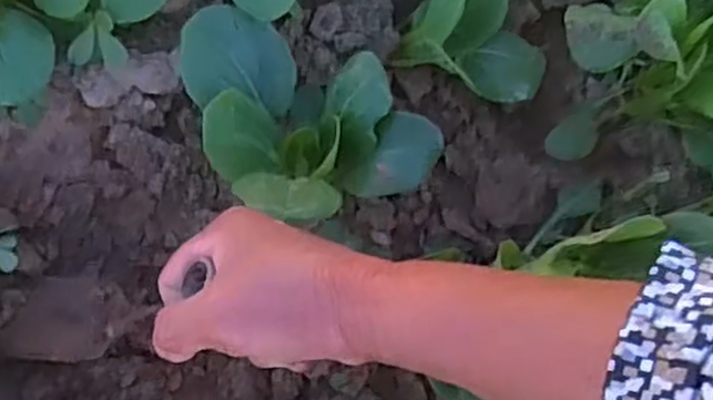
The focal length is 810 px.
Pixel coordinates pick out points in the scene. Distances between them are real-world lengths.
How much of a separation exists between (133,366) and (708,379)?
331 mm

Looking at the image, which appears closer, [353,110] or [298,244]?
[298,244]

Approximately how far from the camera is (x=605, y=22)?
0.433 meters

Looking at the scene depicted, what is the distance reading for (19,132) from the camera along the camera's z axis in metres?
0.486

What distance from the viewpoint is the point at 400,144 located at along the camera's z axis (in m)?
0.442

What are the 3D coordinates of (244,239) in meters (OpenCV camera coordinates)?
(-0.051, 0.018, 0.363)

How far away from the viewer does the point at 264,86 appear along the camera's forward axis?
46.3cm

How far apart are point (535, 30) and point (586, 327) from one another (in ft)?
0.872

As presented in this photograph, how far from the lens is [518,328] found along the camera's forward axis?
33.0 centimetres

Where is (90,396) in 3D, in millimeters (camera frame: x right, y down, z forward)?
(-162, 119, 483)

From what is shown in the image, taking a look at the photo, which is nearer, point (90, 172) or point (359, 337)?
point (359, 337)

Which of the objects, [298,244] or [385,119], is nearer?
[298,244]

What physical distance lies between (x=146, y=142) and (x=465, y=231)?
0.675ft

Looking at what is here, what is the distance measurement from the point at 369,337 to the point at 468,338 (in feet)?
0.135

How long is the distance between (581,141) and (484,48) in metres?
0.080

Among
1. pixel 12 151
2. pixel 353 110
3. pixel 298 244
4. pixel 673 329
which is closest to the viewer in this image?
pixel 673 329

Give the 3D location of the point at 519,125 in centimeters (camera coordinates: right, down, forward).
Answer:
(10.2, -4.7, 52.6)

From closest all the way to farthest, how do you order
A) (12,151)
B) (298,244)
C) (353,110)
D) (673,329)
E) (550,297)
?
(673,329), (550,297), (298,244), (353,110), (12,151)

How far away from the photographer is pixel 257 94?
0.462m

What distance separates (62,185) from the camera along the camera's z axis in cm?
49.9

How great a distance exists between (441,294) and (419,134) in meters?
0.126

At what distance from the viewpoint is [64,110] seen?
48.4 cm

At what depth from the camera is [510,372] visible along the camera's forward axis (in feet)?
1.098
